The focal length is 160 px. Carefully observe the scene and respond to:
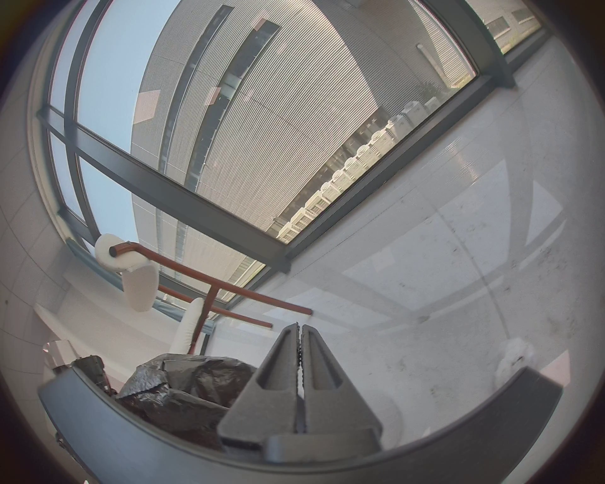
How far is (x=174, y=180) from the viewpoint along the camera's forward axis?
0.596 meters

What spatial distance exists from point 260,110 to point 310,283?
68.0 centimetres

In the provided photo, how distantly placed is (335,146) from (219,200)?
1.829ft

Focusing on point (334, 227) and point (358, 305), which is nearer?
point (358, 305)

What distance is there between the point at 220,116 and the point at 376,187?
0.615 metres

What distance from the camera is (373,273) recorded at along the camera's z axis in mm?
441

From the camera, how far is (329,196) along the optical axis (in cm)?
65.7

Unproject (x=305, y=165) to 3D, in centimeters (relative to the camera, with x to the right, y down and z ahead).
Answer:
(1.2, -28.6, 57.3)

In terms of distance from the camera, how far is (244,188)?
0.663 metres

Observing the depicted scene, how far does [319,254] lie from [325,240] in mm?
68

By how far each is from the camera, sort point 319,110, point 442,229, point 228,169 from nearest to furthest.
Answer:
point 442,229
point 319,110
point 228,169

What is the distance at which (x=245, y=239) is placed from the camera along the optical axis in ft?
2.419

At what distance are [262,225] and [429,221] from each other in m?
0.695

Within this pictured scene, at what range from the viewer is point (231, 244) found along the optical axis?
711 mm

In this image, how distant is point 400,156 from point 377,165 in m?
0.098

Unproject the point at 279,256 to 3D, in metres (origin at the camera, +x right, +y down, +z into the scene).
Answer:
(-0.116, 0.071, 0.820)

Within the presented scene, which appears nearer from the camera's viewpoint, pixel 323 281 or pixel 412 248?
pixel 412 248

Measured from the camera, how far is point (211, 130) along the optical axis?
47.9cm

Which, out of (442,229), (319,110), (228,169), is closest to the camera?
(442,229)

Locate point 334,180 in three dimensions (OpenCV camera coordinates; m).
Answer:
(0.127, -0.241, 0.601)

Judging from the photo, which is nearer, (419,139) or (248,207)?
(419,139)

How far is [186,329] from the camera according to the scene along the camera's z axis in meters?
0.319

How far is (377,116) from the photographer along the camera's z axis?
41.0cm
